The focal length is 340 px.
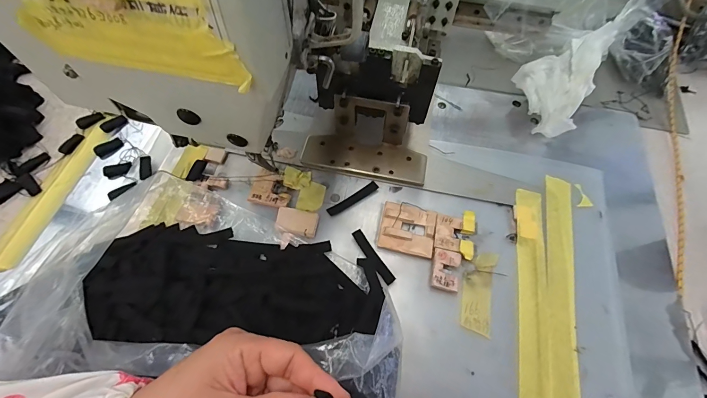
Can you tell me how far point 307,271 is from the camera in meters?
0.273

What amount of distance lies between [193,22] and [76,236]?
266mm

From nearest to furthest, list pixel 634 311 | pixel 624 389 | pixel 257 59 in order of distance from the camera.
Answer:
pixel 257 59 < pixel 624 389 < pixel 634 311

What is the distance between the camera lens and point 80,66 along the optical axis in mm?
178

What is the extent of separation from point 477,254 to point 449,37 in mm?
295

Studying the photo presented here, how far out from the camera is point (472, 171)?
0.344m

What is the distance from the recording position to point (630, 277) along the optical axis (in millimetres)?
294

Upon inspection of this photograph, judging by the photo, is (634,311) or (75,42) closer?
(75,42)

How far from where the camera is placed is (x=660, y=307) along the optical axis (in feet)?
0.944

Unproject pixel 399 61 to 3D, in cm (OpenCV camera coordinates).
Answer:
(3.8, -11.2, 27.4)

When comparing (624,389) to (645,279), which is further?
(645,279)

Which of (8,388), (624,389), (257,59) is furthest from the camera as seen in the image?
(624,389)

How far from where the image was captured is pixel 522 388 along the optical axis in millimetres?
254

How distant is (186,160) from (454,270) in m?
0.278

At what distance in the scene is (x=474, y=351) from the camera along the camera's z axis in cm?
26.2

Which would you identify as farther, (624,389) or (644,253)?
(644,253)

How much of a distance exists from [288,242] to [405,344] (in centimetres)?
12.7

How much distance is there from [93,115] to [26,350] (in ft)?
0.854

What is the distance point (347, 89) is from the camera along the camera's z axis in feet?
0.972

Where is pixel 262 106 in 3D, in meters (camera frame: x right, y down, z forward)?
(-0.046, -0.047, 0.171)

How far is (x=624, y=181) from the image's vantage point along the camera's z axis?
340mm

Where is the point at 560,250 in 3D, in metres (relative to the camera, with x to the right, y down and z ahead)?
(0.186, 0.046, 0.301)

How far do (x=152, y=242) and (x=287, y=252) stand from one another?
0.376 ft
